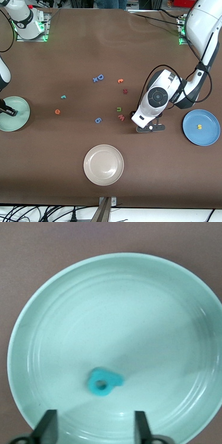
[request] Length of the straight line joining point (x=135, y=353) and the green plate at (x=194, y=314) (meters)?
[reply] 0.064
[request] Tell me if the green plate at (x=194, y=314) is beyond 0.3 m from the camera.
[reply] No.
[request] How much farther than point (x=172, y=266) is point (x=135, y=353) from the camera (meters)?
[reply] 0.040
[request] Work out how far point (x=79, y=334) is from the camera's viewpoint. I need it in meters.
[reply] 0.211
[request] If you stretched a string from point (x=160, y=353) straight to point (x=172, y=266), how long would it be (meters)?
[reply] 0.083
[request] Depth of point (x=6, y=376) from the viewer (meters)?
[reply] 0.221
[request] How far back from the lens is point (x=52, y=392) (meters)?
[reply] 0.221
